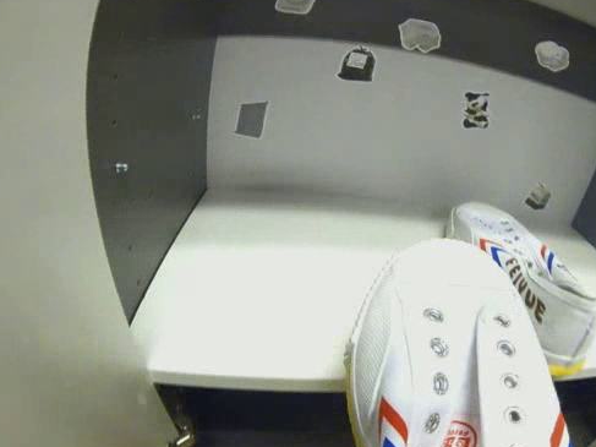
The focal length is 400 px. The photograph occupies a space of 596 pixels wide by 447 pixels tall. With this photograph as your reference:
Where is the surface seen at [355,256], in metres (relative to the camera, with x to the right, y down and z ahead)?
(0.051, 0.033, 0.346)

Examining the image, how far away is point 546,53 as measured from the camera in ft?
1.175

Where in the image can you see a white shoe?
[452, 372]

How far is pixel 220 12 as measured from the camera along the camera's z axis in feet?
1.181

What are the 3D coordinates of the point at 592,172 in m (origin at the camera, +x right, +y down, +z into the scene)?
(0.394, -0.102, 0.426)

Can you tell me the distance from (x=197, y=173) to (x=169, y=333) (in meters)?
0.224

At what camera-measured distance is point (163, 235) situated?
334 millimetres

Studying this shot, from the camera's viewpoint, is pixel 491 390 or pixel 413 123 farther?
pixel 413 123

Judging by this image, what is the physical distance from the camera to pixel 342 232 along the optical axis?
390mm

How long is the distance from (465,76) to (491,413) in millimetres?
400

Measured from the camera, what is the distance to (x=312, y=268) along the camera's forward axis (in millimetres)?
326

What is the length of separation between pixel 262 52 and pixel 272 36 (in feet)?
0.073

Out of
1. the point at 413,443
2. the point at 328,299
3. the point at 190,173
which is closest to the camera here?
the point at 413,443

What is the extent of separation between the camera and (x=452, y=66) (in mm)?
383

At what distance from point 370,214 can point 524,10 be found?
33.8 cm

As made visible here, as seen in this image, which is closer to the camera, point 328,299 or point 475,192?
point 328,299

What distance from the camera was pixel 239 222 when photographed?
40.0cm

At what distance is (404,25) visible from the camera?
0.365m
